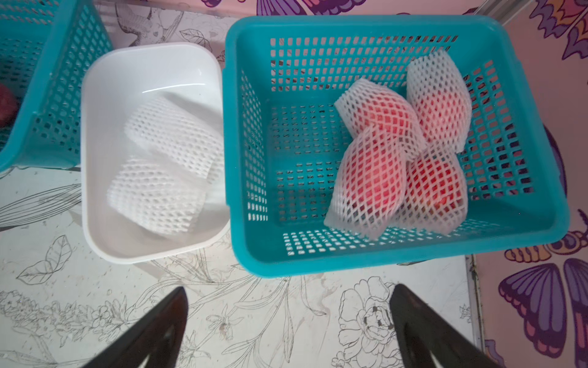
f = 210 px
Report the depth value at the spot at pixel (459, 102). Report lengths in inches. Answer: About 10.3 in from the camera.
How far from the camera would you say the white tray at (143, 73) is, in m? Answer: I'd say 0.292 m.
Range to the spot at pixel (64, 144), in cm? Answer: About 25.0 cm from the camera.
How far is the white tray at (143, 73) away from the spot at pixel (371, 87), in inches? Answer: Straight line: 12.4 in.
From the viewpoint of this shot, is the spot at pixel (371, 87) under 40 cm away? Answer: Yes.
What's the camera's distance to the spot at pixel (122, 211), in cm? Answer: The spot at pixel (122, 211) sits about 24.1 cm away.
